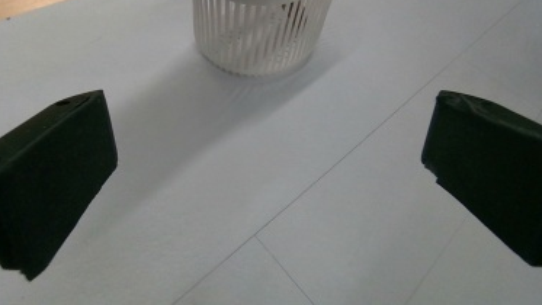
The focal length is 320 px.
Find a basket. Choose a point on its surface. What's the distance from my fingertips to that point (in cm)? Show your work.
Where the fingertips would meet: pixel (261, 117), depth ~ 10.8 cm
Basket: pixel (259, 25), depth ~ 23.5 cm
Ahead = object depth - fingertip depth = 23.5 - 10.8 = 12.7 cm
Right of the fingertips ~ 0.4 cm
Down from the fingertips ~ -7.4 cm
Distance = sqrt(ahead**2 + right**2 + down**2) = sqrt(12.7**2 + 0.4**2 + (-7.4)**2) = 14.7 cm
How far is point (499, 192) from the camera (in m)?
0.070
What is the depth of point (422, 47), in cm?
34.6
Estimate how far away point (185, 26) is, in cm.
31.9
